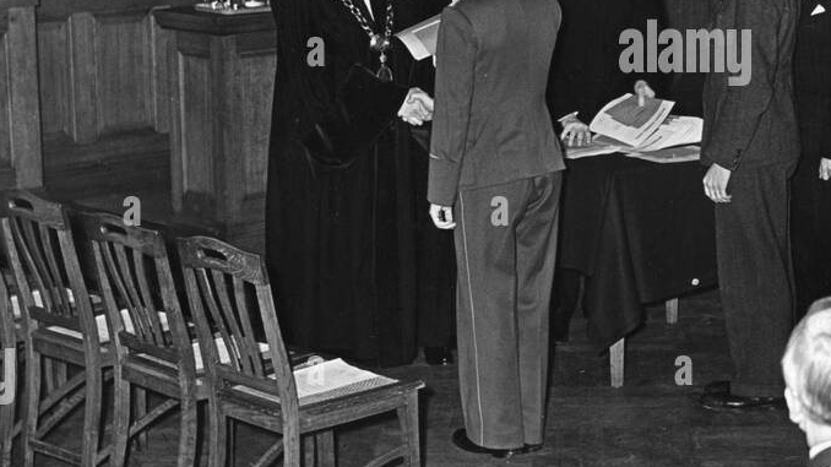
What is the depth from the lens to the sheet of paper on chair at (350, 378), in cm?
511.7
